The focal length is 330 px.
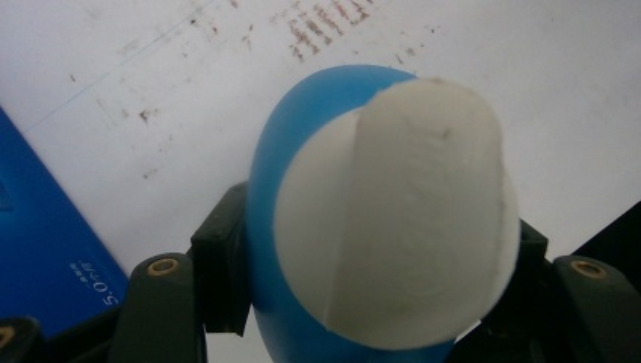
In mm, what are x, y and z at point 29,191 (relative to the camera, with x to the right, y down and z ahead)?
(-180, 6, 202)

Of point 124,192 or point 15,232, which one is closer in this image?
point 15,232

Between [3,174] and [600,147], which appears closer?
[3,174]

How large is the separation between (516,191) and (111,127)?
29.3cm

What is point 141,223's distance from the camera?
0.228 m

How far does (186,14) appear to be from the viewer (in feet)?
0.767

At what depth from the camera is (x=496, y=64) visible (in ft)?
0.780

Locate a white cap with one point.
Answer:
[393,220]

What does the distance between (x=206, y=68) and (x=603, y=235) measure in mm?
310

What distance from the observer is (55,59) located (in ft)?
0.758

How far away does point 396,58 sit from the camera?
23.7cm

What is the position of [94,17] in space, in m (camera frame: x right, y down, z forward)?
(-0.162, -0.118, 0.233)

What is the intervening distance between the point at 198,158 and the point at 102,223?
81 millimetres

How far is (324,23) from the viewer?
0.236m

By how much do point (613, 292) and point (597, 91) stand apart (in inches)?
9.70

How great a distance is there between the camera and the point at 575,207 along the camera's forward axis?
236 millimetres

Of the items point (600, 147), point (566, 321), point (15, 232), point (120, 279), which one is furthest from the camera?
point (600, 147)

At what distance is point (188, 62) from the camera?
0.233 metres
